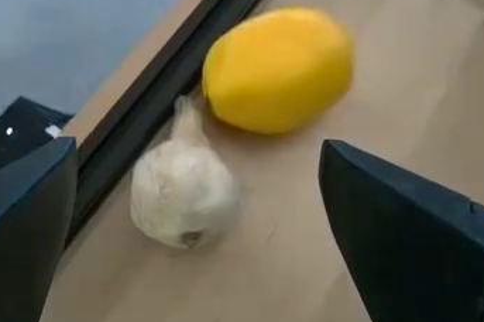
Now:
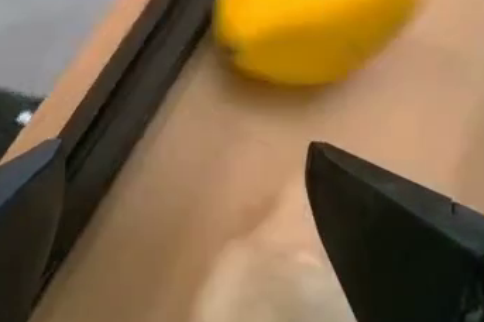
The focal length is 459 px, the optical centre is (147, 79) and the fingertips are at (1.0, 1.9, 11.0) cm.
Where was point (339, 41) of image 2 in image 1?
[286, 105]
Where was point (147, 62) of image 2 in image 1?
[149, 101]
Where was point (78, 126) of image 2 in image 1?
[93, 141]
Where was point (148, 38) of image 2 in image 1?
[151, 83]
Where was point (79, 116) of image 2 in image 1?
[96, 132]
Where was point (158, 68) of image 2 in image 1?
[156, 106]
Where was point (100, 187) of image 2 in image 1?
[103, 192]
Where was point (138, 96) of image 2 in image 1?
[139, 125]
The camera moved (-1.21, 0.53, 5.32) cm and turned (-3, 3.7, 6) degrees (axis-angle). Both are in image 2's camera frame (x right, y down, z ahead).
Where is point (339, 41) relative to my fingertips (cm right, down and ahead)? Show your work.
Same point in image 1: (286, 105)
Lens distortion: small
Corrected for the turn = (286, 105) rotated by (3, -3.7, -6) degrees = (255, 68)
Disparity in x = 255 − 339 = -84 px
Pixels from centre = 255 − 147 = 108 px
Depth = (focal length × move right − pixels from centre × move ahead) ÷ disparity = (459 × (-1.21) − 108 × 5.32) ÷ (-84) = (-555.39 − 574.56) ÷ (-84) = -1129.95 ÷ (-84) = 13.5 cm
Right of the camera = (x − centre x) × depth ÷ focal length = (339 − 147) × 13.5 ÷ 459 = 5.6 cm
Down from the camera = (y − centre y) × depth ÷ focal length = (41 − 79) × 13.5 ÷ 459 = -1.1 cm
From the fingertips = (right, down, depth) − fingertips = (5.6, -1.1, 13.5) − (1.0, 1.9, 11.0) = (4.6, -3.0, 2.5) cm
Is that point where the fingertips would close? no
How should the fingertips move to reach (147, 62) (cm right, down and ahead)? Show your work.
Same point in image 1: (149, 101)
Lens distortion: small
Corrected for the turn = (149, 101) rotated by (3, -3.7, -6) degrees = (120, 78)
Disparity in x = 120 − 147 = -27 px
Pixels from centre = 120 − 147 = -27 px
Depth = (focal length × move right − pixels from centre × move ahead) ÷ disparity = (459 × (-1.21) − (-27) × 5.32) ÷ (-27) = (-555.39 − (-143.64)) ÷ (-27) = -411.75 ÷ (-27) = 15.2 cm
Right of the camera = (x − centre x) × depth ÷ focal length = (147 − 147) × 15.2 ÷ 459 = 0.0 cm
Down from the camera = (y − centre y) × depth ÷ focal length = (62 − 79) × 15.2 ÷ 459 = -0.6 cm
From the fingertips = (right, down, depth) − fingertips = (0.0, -0.6, 15.2) − (1.0, 1.9, 11.0) = (-1.0, -2.5, 4.2) cm
Is that point where the fingertips would close? no
